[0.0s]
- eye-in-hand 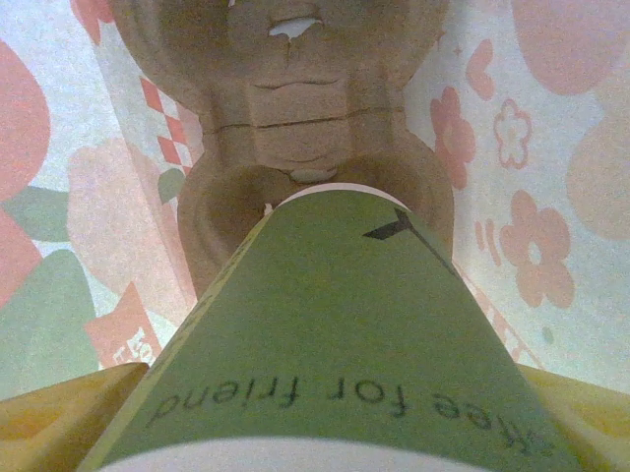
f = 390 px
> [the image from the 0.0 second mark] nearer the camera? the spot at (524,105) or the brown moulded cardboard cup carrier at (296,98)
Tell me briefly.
The brown moulded cardboard cup carrier at (296,98) is the nearer one.
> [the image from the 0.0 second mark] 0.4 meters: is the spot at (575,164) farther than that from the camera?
No
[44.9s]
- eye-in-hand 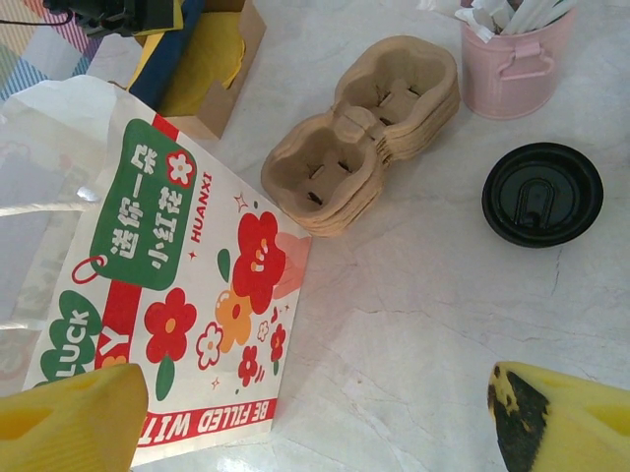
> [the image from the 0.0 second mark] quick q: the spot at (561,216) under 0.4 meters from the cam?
Yes
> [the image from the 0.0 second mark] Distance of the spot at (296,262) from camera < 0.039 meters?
No
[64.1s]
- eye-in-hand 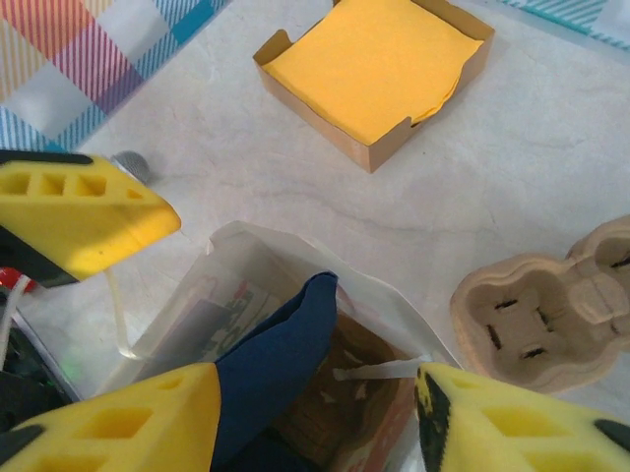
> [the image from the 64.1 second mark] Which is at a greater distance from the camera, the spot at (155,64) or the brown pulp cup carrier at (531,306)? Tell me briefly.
The spot at (155,64) is deeper.
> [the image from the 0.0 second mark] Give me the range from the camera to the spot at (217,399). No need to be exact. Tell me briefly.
The depth is 0.05 meters.
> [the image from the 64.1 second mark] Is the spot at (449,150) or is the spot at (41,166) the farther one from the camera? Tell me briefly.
the spot at (449,150)
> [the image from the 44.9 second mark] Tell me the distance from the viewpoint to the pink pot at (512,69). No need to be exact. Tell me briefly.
Looks like 0.34 meters.
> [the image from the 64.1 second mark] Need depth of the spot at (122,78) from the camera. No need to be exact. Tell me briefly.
Roughly 0.63 meters from the viewpoint.
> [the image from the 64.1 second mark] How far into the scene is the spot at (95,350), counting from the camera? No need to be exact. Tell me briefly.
0.45 meters, roughly.
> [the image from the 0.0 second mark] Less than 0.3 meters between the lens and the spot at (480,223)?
Yes
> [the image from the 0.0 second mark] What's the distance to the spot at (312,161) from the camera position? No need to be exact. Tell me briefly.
About 0.14 meters from the camera.
